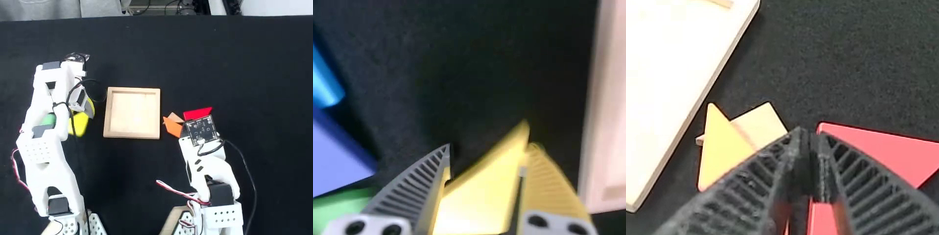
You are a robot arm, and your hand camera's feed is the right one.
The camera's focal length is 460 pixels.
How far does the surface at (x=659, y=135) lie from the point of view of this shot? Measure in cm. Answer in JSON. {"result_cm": 19}
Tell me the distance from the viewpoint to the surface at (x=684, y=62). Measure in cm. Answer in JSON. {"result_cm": 21}
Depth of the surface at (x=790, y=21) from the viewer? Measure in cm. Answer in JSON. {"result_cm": 23}
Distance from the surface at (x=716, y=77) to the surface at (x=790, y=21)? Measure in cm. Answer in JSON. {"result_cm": 5}
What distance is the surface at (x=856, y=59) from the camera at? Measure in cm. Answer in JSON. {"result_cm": 23}
